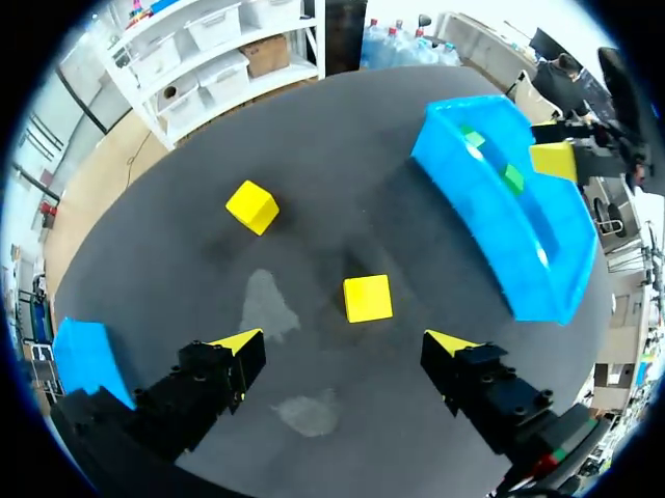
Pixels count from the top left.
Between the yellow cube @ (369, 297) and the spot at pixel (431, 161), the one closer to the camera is the yellow cube @ (369, 297).
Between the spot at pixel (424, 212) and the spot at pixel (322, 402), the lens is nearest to the spot at pixel (322, 402).
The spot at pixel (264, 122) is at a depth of 22 cm.
